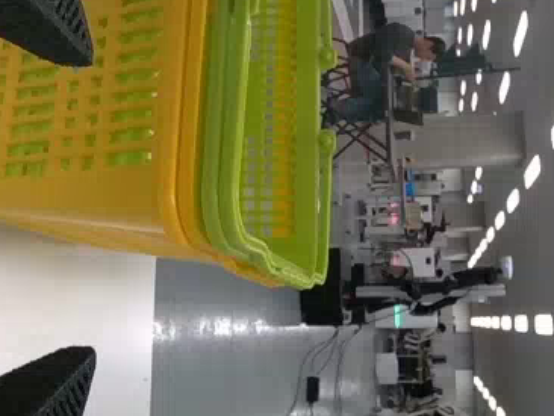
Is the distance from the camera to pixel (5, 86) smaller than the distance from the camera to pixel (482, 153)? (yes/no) Yes
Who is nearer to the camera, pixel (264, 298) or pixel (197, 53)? pixel (197, 53)
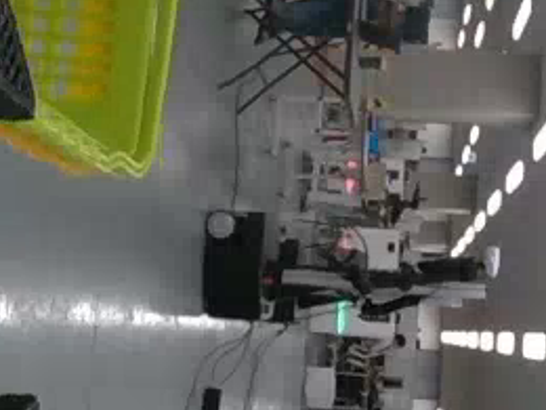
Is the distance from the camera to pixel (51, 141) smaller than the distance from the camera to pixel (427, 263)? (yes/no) Yes
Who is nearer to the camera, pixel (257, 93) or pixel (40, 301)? pixel (40, 301)
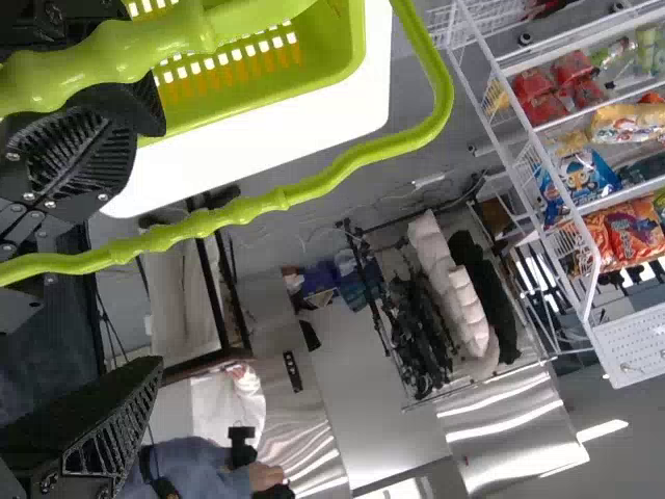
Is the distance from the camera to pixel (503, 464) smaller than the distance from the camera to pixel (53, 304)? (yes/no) No
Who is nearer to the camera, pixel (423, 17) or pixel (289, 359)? pixel (423, 17)
